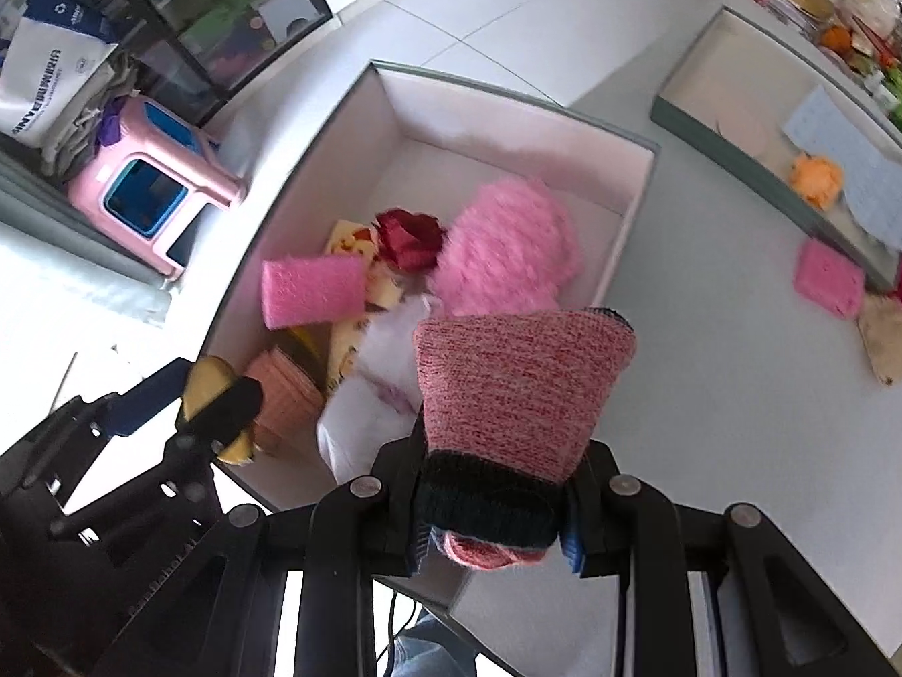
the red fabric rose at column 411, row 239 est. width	1.5 inches.
